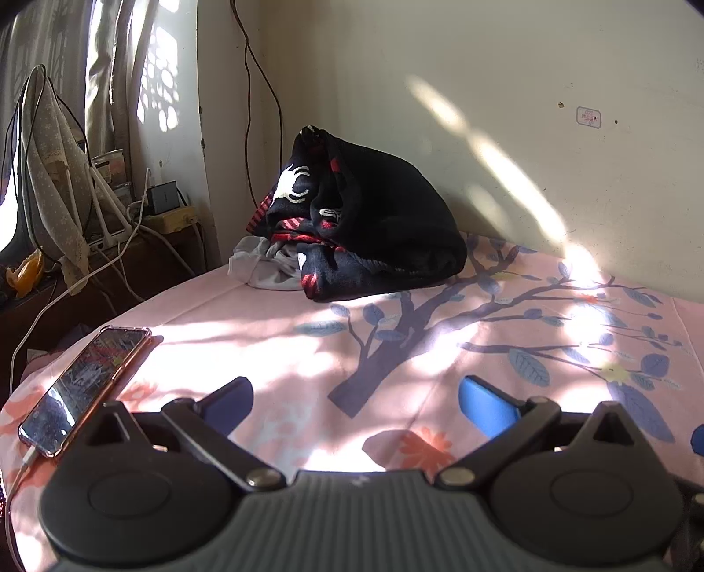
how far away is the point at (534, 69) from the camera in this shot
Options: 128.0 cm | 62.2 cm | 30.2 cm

30.2 cm

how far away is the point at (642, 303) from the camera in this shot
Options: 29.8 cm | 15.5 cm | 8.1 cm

29.8 cm

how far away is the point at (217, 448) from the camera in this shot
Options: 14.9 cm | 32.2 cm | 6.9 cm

6.9 cm

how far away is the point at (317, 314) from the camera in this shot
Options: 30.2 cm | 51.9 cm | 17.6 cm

30.2 cm

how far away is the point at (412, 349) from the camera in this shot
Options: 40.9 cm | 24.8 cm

24.8 cm

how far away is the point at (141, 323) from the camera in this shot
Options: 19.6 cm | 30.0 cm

30.0 cm

